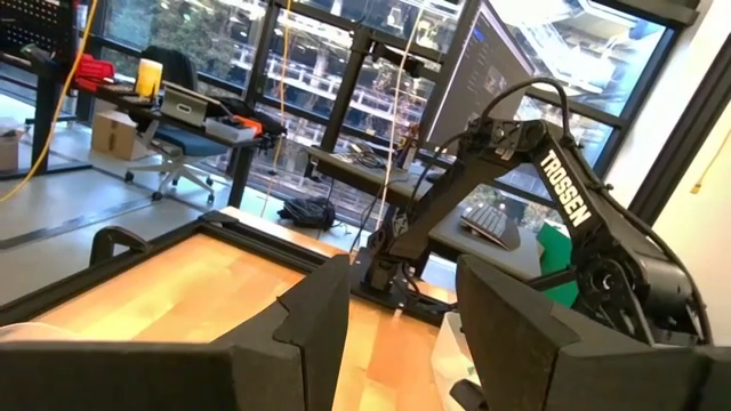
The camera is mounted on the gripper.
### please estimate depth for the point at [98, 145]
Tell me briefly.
Somewhere near 319 cm.

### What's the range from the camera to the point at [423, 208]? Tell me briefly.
Close to 62 cm.

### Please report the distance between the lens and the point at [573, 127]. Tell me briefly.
Somewhere near 322 cm.

